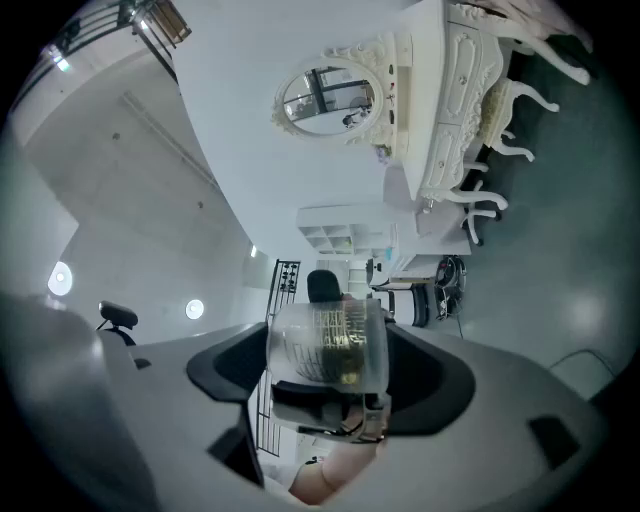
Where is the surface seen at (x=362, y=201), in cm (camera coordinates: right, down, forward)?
(50.3, -65.1, 178.8)

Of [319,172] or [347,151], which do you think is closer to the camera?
[347,151]

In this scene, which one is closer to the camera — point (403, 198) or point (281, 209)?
point (403, 198)

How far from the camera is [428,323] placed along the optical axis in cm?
219.5

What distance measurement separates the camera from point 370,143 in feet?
3.31

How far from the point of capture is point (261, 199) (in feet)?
6.60

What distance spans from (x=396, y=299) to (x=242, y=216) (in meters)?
3.27

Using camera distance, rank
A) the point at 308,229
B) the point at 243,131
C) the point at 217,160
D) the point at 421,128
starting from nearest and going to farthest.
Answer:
the point at 421,128
the point at 243,131
the point at 217,160
the point at 308,229

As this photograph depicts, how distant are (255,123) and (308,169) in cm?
67.3

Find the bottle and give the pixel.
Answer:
[327,344]

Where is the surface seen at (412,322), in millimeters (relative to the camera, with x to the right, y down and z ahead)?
(1657, 1260, 2390)

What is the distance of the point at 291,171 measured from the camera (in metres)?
1.51

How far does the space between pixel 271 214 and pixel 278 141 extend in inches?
51.20

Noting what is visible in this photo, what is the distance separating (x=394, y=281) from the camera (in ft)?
8.75

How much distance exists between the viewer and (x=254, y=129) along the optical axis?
104.7 cm

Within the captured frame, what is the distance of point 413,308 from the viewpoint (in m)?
2.48

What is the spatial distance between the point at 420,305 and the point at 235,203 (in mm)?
3627

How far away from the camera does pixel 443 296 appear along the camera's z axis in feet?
5.22
